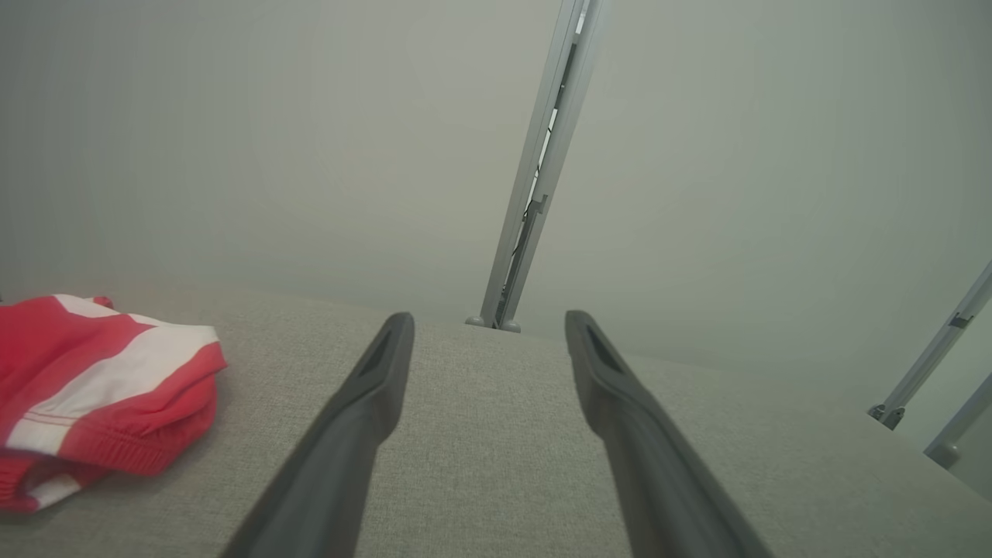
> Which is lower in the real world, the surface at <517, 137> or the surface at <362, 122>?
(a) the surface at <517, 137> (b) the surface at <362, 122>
(b)
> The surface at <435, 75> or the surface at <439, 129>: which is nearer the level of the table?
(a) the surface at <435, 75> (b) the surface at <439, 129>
(b)
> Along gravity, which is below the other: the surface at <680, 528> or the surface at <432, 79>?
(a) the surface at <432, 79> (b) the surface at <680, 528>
(b)
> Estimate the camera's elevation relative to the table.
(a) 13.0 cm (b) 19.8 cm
(b)
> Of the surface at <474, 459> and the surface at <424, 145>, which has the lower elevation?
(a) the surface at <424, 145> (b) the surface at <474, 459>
(b)
